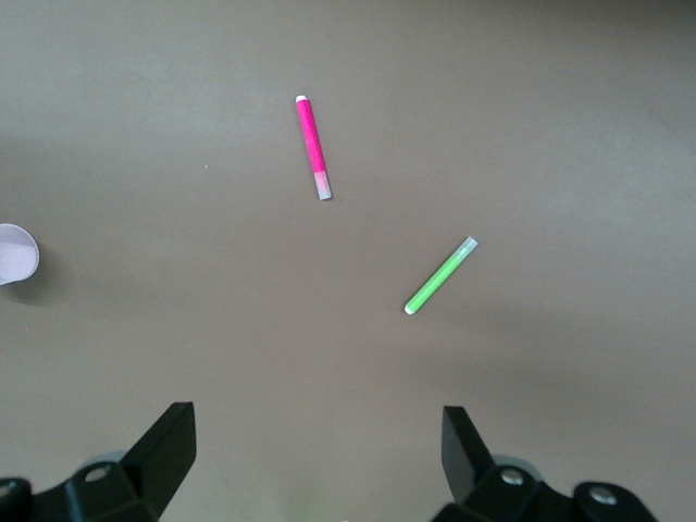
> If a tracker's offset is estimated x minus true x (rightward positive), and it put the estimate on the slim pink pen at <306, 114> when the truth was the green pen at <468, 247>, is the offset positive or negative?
Negative.
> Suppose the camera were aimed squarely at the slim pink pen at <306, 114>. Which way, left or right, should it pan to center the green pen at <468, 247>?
Right.
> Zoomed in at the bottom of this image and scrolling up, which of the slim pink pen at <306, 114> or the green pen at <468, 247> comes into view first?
The green pen.
